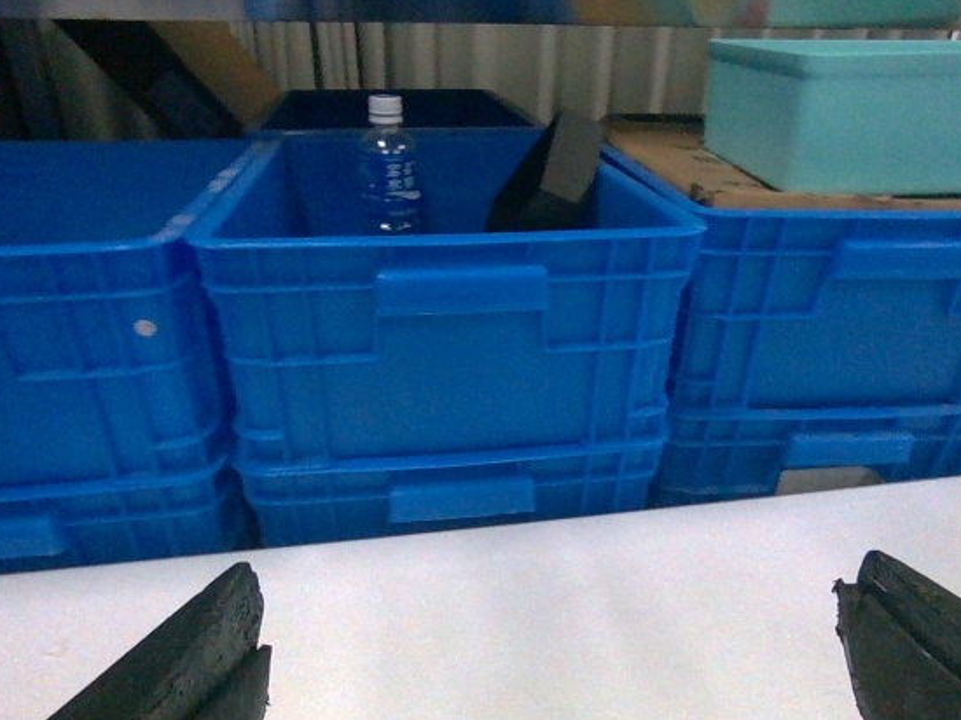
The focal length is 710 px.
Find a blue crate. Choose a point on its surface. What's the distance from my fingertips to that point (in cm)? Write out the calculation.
Where the fingertips would meet: at (560, 589), depth: about 10.0 cm
Blue crate: at (458, 336), depth: about 45.1 cm
Ahead = object depth - fingertip depth = 45.1 - 10.0 = 35.1 cm
Right of the fingertips: about -3.4 cm
Down from the fingertips: about -8.1 cm
Straight-line distance = sqrt(ahead^2 + right^2 + down^2) = sqrt(35.1^2 + (-3.4)^2 + (-8.1)^2) = 36.2 cm
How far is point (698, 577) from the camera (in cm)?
46.8
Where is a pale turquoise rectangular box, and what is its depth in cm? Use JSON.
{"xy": [804, 144], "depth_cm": 52.6}
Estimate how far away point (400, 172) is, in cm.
70.0
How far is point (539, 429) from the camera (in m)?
0.499
